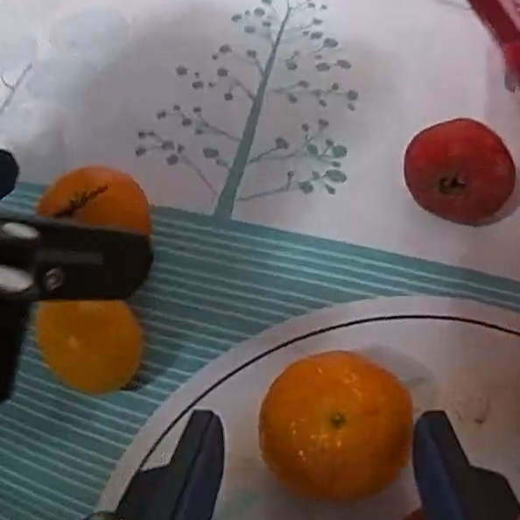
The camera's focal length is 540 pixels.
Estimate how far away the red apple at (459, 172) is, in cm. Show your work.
True span ≈ 3.5 cm
Edge pixels: (431, 126), (488, 218)
Span in the image = √((488 - 431)² + (218 - 126)²) = 108 px
Distance from the camera = focal length · true span / span in the image = 540 · 3.5 / 108 = 17.5 cm
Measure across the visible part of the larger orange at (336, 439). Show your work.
True span ≈ 3.8 cm
Edge pixels: (336, 351), (336, 500)
Span in the image = 500 - 351 = 149 px
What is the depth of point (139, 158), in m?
0.20
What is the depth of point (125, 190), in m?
0.16
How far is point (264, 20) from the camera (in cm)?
22.4
